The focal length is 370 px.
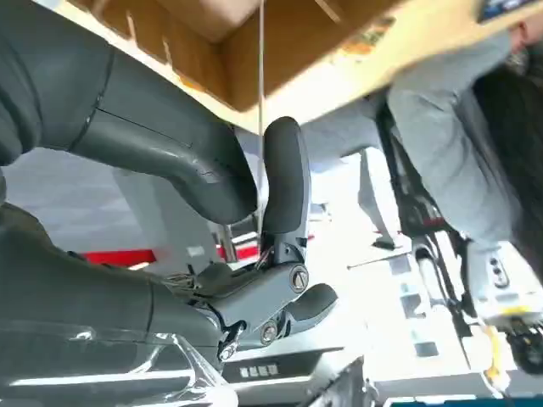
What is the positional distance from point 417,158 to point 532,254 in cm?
26.2

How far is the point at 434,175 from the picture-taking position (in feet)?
1.959

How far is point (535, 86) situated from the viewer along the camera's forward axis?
65.4 centimetres

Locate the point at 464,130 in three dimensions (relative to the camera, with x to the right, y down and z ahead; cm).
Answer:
(31.2, -11.9, 60.2)

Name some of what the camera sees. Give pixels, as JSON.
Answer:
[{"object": "thin card", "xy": [261, 75]}]

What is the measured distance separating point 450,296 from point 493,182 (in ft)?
4.509

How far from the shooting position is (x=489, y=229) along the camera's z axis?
0.634 m

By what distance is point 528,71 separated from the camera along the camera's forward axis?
68.4 cm

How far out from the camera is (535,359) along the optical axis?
1624 millimetres

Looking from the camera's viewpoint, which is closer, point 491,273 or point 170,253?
point 170,253

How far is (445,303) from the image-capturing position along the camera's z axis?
1783 mm

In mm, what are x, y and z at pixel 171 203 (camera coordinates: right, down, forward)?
(-323, -1, 1178)

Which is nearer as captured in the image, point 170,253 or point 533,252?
point 533,252

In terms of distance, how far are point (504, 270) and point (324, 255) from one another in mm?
3998

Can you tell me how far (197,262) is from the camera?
1162mm

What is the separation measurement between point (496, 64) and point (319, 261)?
5028 mm

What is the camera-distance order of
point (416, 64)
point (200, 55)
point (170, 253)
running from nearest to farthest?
point (200, 55)
point (416, 64)
point (170, 253)

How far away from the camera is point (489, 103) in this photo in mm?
661
